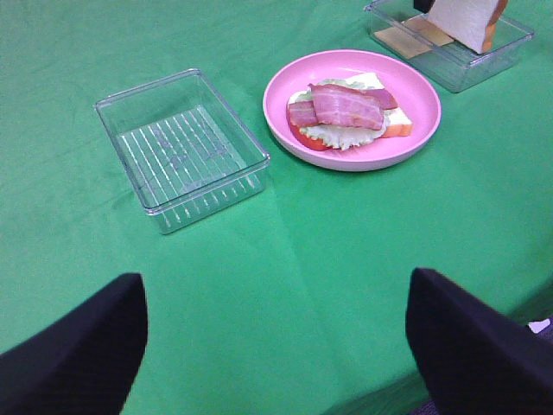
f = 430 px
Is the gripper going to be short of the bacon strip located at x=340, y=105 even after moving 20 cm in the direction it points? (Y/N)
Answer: Y
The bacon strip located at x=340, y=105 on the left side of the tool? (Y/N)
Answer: N
